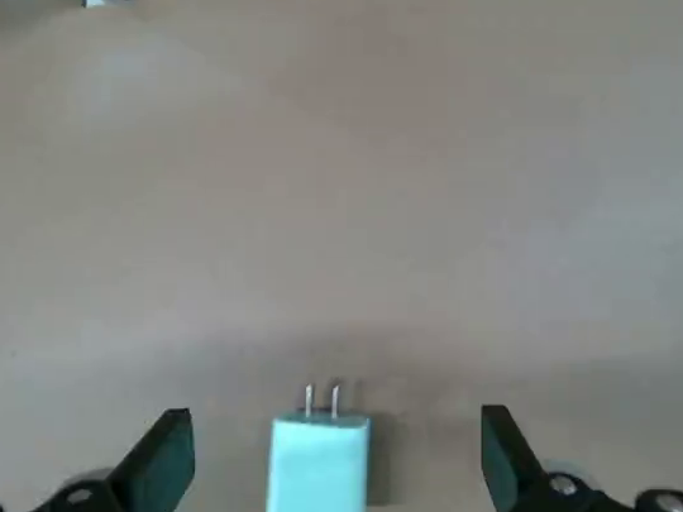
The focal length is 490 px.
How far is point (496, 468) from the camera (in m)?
0.120
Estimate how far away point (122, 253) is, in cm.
26.8
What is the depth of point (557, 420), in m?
0.220
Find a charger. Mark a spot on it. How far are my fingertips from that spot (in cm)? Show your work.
Where the fingertips would meet: pixel (341, 410), depth ≈ 15.6 cm
Charger: pixel (320, 445), depth ≈ 21.2 cm
Ahead = object depth - fingertip depth = 21.2 - 15.6 = 5.6 cm
Right of the fingertips ≈ -1.2 cm
Down from the fingertips ≈ 3.6 cm
Distance = √(ahead² + right² + down²) = √(5.6² + (-1.2)² + 3.6²) = 6.8 cm
